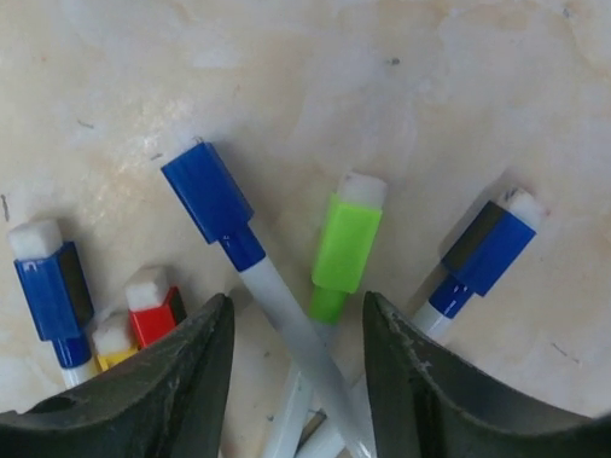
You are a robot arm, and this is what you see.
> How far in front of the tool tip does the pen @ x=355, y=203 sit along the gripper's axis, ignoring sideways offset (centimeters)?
1.2 cm
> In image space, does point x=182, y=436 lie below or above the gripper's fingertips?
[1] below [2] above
[1]
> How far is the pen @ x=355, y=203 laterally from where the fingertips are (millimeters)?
Right 15 mm
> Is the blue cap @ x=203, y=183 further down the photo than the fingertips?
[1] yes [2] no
[2]
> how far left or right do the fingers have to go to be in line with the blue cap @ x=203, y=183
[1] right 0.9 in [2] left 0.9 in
[2]
